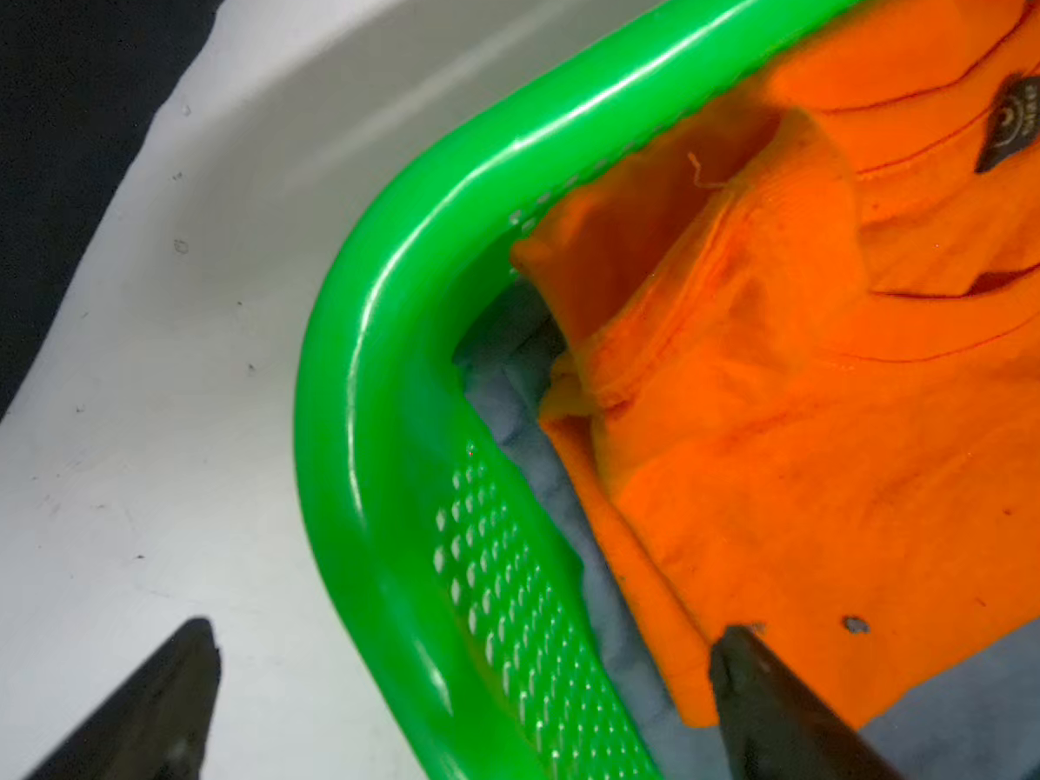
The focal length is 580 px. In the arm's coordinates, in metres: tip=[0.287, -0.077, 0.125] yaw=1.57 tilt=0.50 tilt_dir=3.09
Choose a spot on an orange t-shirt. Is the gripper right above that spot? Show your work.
Orange t-shirt: at (911, 439)
Where the gripper would land: (468, 558)
Error right in the picture: about 0.143 m
Error up in the picture: about 0.015 m
Picture right, in the arm's axes = (cos(yaw), sin(yaw)) = (cos(1.57), sin(1.57)) = (0.001, 1.000)
Picture up, in the arm's axes = (-sin(yaw), cos(yaw)) = (-1.000, 0.001)
Move = error right * picture right + error up * picture up = 0.143 * (0.001, 1.000) + 0.015 * (-1.000, 0.001) = (-0.015, 0.143) m
New position = tip + move = (0.287, -0.077) + (-0.015, 0.143) = (0.272, 0.066) m
Distance to move = sqrt((-0.015)^2 + 0.143^2) = 0.144 m
Lined up (within 0.02 m)? 0.144 >= 0.02, so no
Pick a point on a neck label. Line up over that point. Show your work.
Neck label: at (1013, 122)
Where the gripper would land: (468, 558)
Error right in the picture: about 0.154 m
Error up in the picture: about 0.103 m
Picture right, in the arm's axes = (cos(yaw), sin(yaw)) = (cos(1.57), sin(1.57)) = (0.001, 1.000)
Picture up, in the arm's axes = (-sin(yaw), cos(yaw)) = (-1.000, 0.001)
Move = error right * picture right + error up * picture up = 0.154 * (0.001, 1.000) + 0.103 * (-1.000, 0.001) = (-0.103, 0.154) m
New position = tip + move = (0.287, -0.077) + (-0.103, 0.154) = (0.184, 0.077) m
Distance to move = sqrt((-0.103)^2 + 0.154^2) = 0.185 m
Lined up before the move (within 0.02 m)? 0.185 >= 0.02, so no
